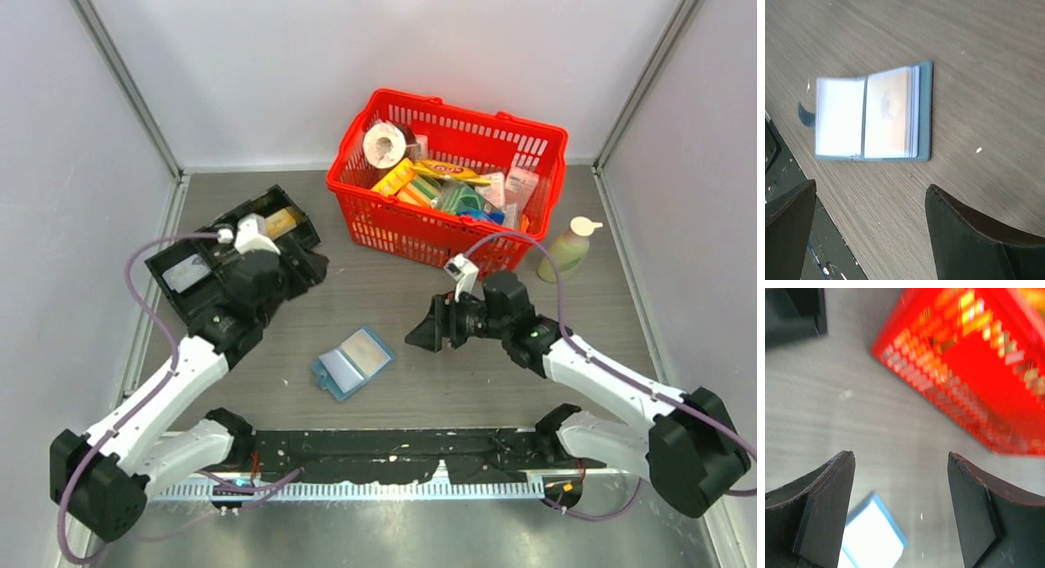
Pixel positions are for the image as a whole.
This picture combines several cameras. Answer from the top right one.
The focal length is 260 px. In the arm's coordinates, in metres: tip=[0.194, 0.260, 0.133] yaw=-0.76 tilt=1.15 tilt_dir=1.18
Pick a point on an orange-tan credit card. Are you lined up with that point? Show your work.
Orange-tan credit card: pixel (889, 112)
Where the gripper would land if lowered straight down: (950, 191)
Gap right in the image ~ -0.058 m
Gap up in the image ~ 0.084 m
Image right, in the arm's axes = (cos(yaw), sin(yaw)) = (cos(-0.76), sin(-0.76)) = (0.725, -0.689)
Image up, in the arm's axes = (-sin(yaw), cos(yaw)) = (0.689, 0.725)
Move = gap right * image right + gap up * image up = -0.058 * (0.725, -0.689) + 0.084 * (0.689, 0.725) = (0.016, 0.101) m
Target = tip + move = (0.194, 0.260) + (0.016, 0.101) = (0.210, 0.361) m
Length of the move = sqrt(0.016**2 + 0.101**2) = 0.102 m
Lined up (within 0.02 m)? 0.102 >= 0.02, so no
